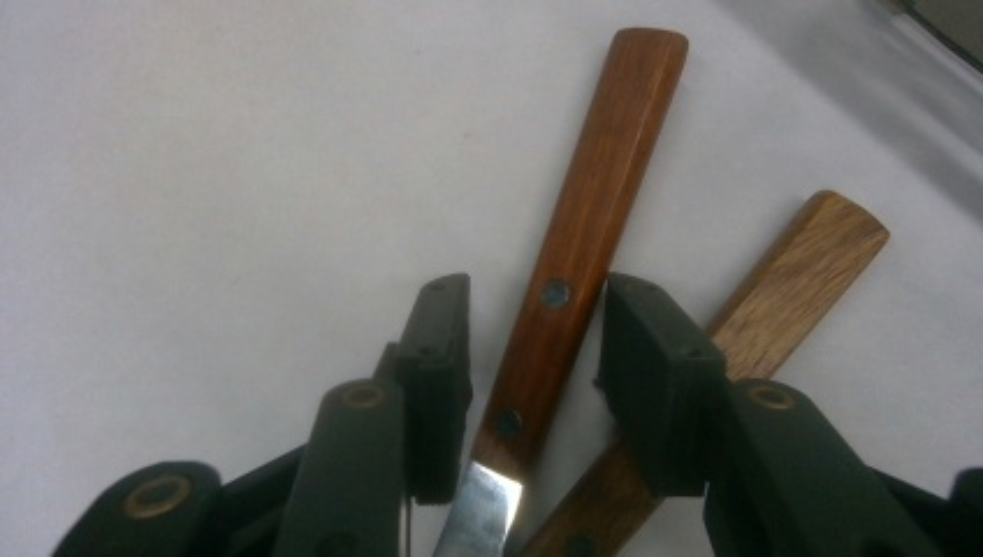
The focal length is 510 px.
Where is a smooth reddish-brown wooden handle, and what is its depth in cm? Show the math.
Location: (645, 54)
Edge pixels: (496, 469), (656, 31)
Apparent size = √((656 − 496)² + (469 − 31)²) = 466 px
Actual size ≈ 9.7 cm
Depth = focal length × actual size / apparent size = 510 × 9.7 / 466 = 10.6 cm
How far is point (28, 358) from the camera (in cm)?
12.2
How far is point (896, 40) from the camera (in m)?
0.114
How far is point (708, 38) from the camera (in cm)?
11.8
